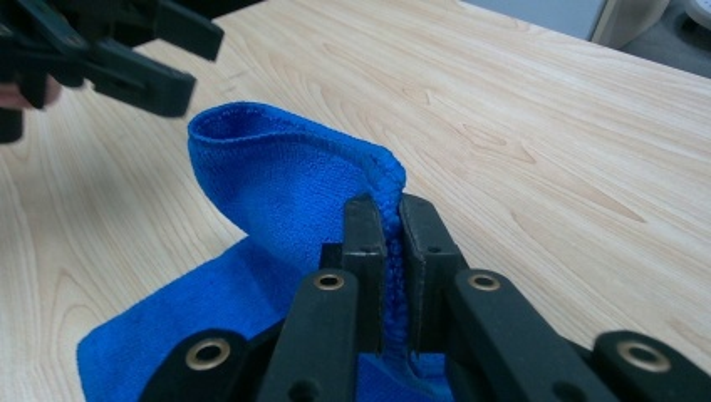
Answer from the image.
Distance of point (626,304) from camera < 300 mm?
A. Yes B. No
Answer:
A.
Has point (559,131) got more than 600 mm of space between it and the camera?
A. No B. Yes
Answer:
A.
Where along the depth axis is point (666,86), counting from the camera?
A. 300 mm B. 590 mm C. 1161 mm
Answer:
A.
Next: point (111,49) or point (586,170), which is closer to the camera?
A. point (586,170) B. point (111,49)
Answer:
B.
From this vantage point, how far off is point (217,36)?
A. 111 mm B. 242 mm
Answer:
B.
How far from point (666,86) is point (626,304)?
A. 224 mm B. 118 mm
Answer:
A.
